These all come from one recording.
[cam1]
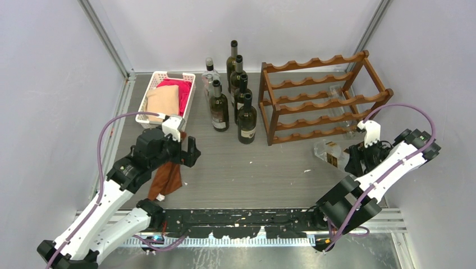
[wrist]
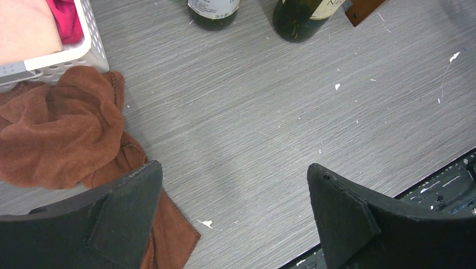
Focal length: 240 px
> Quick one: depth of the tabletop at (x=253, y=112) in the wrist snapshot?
Looking through the camera, the tabletop at (x=253, y=112) in the wrist snapshot is about 35.0 centimetres away.
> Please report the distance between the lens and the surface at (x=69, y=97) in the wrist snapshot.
The z-distance from the camera to the surface at (x=69, y=97) in the wrist snapshot is 28.5 centimetres.
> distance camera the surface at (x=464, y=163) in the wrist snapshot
The picture puts the surface at (x=464, y=163) in the wrist snapshot at a depth of 39.5 centimetres.
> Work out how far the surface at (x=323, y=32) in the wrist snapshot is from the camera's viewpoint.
The estimated depth of the surface at (x=323, y=32) in the wrist snapshot from the camera is 38.4 centimetres.
